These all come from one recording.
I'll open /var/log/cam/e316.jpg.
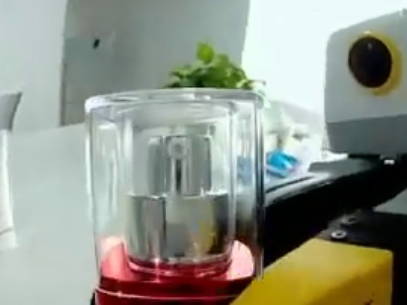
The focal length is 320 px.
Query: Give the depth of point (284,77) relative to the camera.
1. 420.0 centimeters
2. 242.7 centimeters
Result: 2.
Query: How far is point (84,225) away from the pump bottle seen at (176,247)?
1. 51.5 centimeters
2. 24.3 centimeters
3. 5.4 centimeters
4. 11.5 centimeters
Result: 1.
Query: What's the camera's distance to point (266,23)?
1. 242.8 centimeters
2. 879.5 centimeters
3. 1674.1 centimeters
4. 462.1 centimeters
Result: 1.
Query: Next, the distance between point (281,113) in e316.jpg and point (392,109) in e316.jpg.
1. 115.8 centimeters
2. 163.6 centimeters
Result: 1.
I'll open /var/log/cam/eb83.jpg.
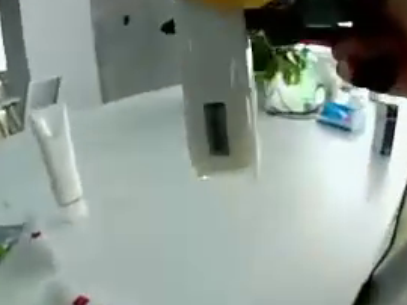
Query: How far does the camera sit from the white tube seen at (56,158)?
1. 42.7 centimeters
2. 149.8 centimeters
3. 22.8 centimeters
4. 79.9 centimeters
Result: 1.
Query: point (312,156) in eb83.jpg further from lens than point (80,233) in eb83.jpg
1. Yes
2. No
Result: 1.
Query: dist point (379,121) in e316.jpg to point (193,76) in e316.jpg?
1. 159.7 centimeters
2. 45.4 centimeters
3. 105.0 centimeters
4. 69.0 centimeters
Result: 3.
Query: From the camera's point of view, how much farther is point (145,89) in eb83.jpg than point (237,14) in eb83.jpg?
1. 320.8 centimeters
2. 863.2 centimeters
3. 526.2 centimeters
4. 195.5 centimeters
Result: 1.
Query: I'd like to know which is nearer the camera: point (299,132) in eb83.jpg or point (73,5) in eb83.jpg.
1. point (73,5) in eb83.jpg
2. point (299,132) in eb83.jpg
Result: 2.
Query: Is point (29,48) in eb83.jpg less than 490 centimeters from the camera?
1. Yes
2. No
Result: 1.
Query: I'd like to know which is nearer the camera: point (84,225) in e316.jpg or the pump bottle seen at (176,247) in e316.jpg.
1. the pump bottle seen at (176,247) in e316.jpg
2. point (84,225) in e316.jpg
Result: 1.
